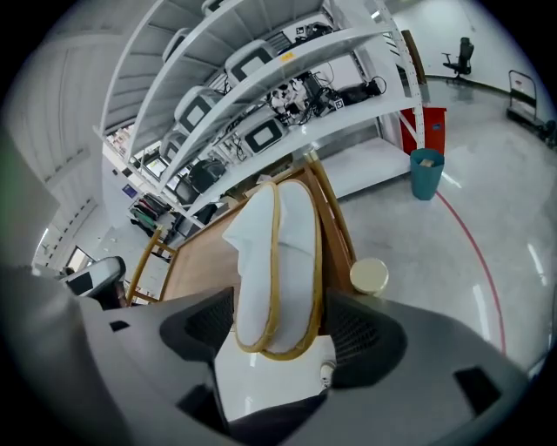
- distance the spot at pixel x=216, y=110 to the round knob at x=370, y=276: 85.4 cm
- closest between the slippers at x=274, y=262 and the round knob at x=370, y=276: the round knob
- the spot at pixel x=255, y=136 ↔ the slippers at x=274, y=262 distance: 92.7 cm
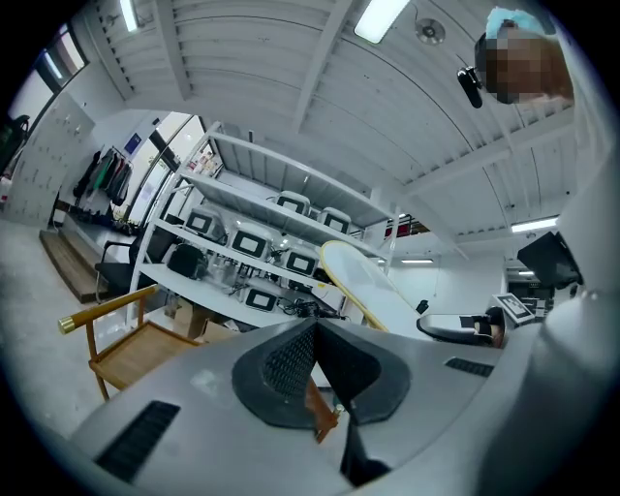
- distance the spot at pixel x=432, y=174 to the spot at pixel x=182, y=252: 304.7 cm
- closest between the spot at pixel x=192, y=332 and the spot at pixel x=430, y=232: the spot at pixel x=192, y=332
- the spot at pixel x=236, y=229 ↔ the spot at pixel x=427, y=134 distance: 222.6 cm
